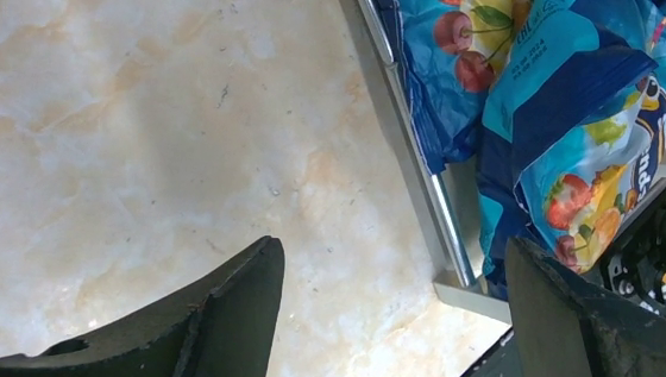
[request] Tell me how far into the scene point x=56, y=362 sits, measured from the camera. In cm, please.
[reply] Roughly 6.2 centimetres.
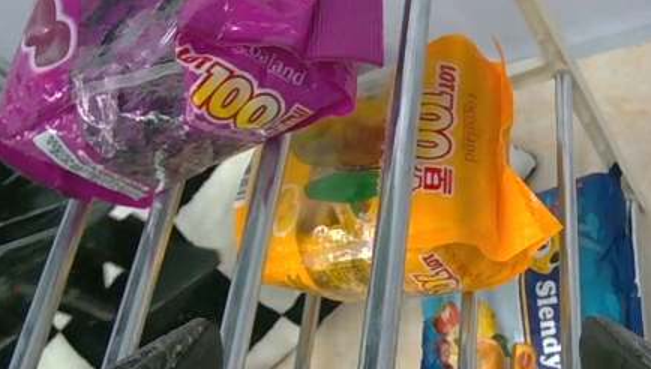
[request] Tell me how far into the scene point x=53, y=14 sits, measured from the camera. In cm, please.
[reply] Roughly 26.7 centimetres.
